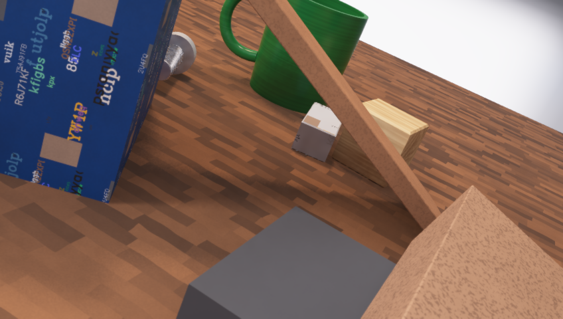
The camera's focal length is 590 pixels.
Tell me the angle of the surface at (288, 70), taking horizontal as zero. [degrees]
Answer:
86°
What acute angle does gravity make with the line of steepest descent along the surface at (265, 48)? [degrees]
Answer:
3°
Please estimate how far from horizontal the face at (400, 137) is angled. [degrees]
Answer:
90°
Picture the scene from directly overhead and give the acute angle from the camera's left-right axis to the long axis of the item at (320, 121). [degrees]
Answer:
77°
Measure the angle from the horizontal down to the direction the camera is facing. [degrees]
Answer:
22°
